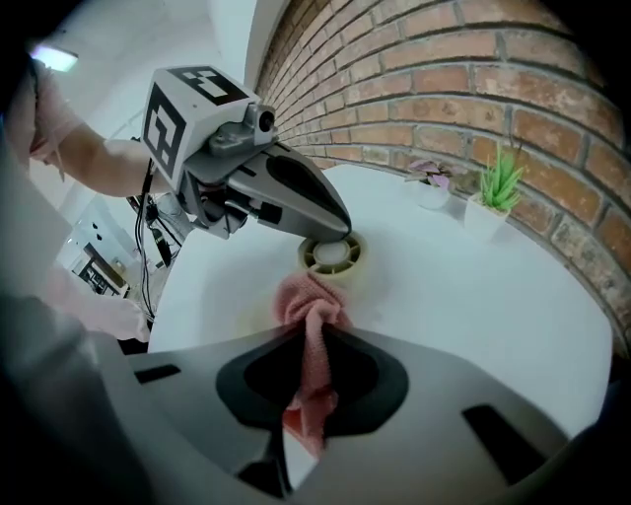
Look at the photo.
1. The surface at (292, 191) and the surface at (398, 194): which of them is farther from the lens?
surface at (398, 194)
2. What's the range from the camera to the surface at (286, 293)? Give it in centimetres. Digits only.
12
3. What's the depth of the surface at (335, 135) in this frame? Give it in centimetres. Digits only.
47
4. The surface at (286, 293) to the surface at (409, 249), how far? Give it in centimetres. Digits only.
15
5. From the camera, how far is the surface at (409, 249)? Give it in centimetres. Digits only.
16
